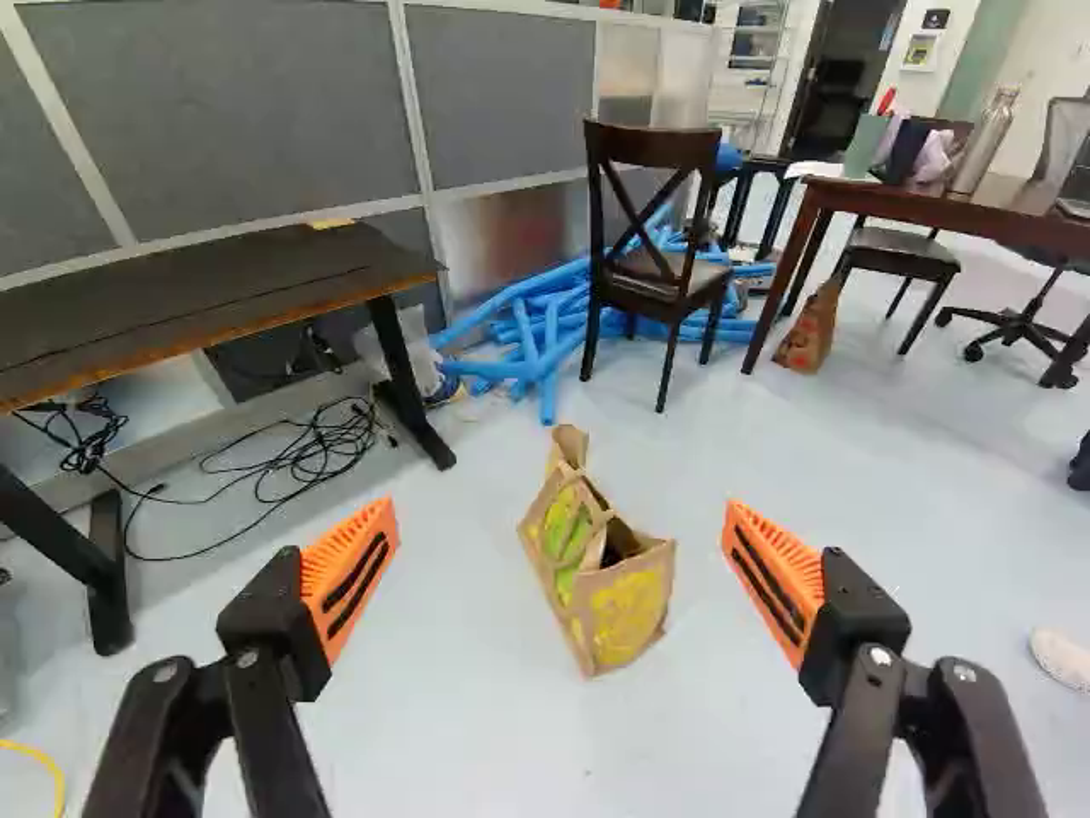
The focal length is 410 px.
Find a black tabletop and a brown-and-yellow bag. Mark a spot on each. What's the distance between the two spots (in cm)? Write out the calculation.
Black tabletop: pixel (188, 304), depth ≈ 80.2 cm
Brown-and-yellow bag: pixel (624, 605), depth ≈ 81.2 cm
Offset across the image ≈ 105.3 cm
Depth offset = 81.2 − 80.2 = 1.0 cm
Total distance = √(offset across the image² + depth offset²) = √(105.3² + 1.0²) = 105.3 cm
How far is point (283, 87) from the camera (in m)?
1.085
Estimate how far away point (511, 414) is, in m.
1.579
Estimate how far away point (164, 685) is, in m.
0.097
